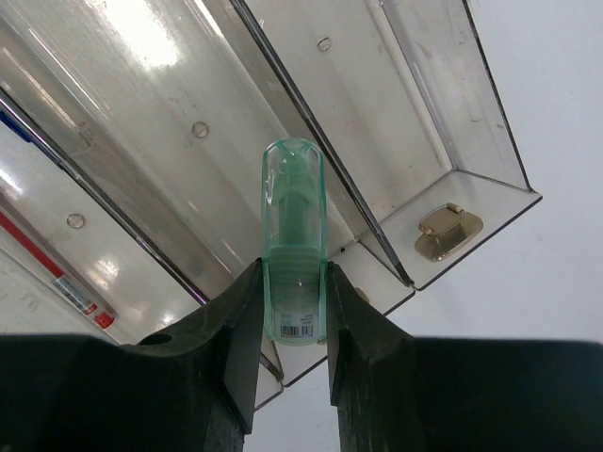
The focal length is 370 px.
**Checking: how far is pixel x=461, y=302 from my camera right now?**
287 mm.

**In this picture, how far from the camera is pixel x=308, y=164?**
130 mm.

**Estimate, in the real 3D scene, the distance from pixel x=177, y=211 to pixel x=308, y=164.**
99 mm.

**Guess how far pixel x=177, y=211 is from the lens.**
198 mm.

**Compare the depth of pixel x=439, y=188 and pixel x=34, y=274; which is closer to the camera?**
Pixel x=34, y=274.

